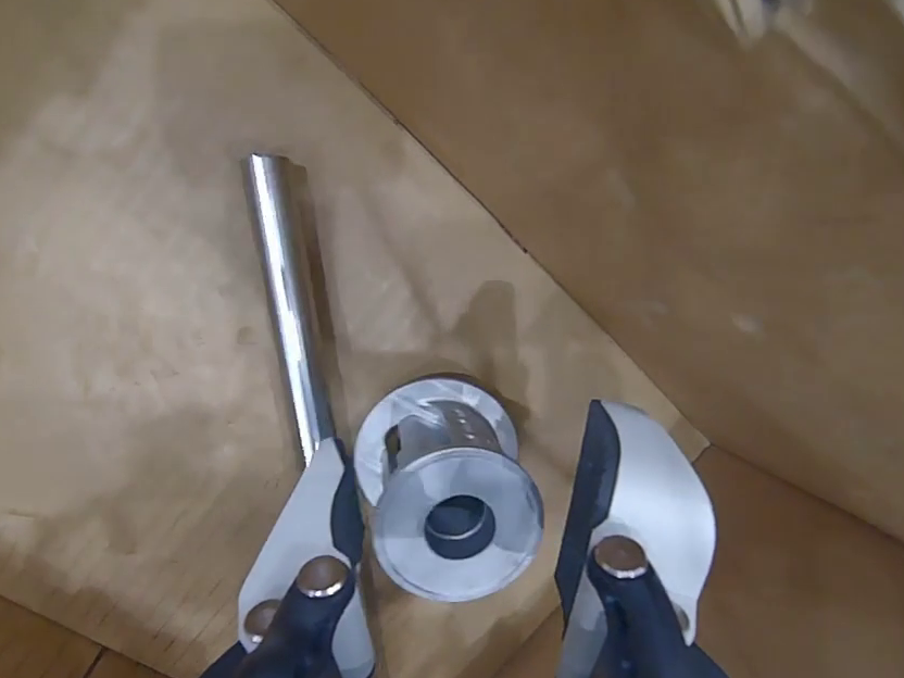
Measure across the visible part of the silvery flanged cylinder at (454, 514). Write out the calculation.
Physical size ~ 7.1 cm
Edges: (422, 379), (475, 597)
Apparent size = sqrt((475 - 422)**2 + (597 - 379)**2) = 224 px
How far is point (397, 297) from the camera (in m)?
0.183
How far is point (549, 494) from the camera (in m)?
0.223
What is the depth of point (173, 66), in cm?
14.8
